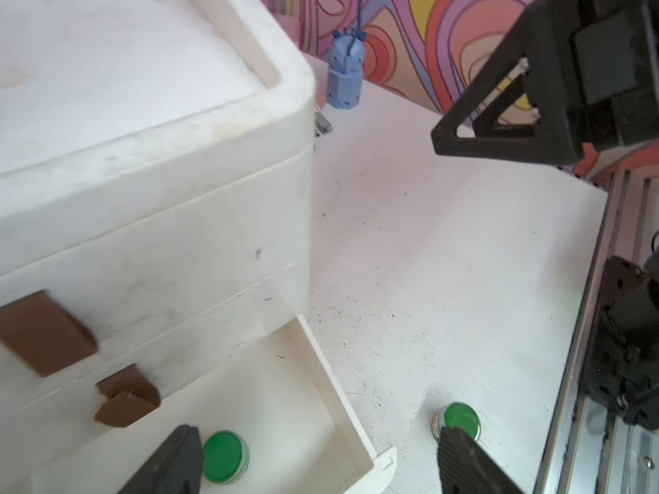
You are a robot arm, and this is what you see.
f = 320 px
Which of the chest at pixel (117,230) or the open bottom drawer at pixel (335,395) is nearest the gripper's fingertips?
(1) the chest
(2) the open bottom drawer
(1)
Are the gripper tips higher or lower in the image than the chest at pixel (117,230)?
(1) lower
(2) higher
(1)
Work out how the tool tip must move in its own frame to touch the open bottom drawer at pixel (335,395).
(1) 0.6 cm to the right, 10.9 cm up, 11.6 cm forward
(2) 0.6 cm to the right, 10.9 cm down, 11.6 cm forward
(2)
